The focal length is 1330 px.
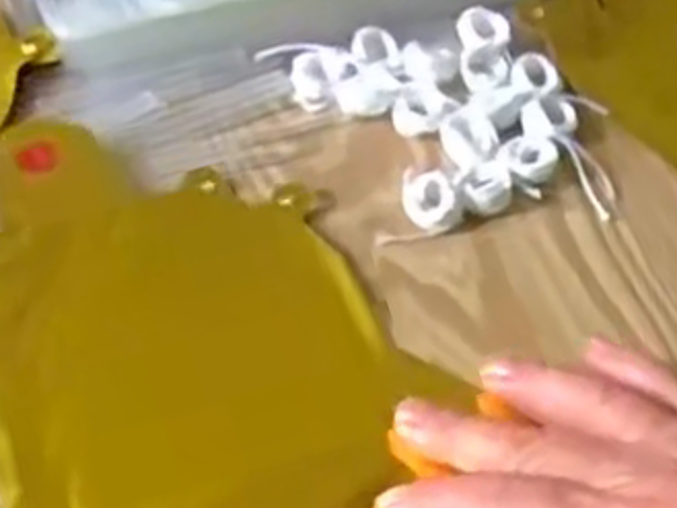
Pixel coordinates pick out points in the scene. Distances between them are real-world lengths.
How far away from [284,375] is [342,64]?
0.483 feet

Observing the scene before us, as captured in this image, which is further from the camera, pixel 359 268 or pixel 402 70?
pixel 402 70

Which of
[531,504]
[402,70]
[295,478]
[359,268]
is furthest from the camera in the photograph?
[402,70]

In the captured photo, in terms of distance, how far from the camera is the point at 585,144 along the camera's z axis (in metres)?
0.507

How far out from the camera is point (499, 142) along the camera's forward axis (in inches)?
19.68

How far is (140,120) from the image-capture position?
20.23 inches

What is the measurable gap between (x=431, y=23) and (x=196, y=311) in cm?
17.2

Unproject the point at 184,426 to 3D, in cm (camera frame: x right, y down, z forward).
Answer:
(-4.8, 5.4, 41.8)

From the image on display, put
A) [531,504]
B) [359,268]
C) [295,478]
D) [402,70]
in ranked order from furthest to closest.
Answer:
1. [402,70]
2. [359,268]
3. [295,478]
4. [531,504]

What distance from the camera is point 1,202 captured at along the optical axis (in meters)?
0.477

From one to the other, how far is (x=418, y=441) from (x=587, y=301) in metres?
0.090

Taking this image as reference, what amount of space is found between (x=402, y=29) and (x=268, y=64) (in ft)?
0.189

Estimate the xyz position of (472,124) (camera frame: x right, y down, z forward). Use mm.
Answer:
(51, -49, 503)

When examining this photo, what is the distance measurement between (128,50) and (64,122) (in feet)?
0.124

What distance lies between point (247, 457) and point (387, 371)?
5.5 centimetres

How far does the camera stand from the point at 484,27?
1.785ft

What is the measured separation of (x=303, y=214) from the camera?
0.479 m

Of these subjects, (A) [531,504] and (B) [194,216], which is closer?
(A) [531,504]

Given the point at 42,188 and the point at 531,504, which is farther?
the point at 42,188

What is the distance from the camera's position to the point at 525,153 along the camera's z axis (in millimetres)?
497

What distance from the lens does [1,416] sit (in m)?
0.419

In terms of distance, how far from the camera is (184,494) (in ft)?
1.323

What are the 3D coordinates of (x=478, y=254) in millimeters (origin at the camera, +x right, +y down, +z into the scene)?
(50, 0, 472)
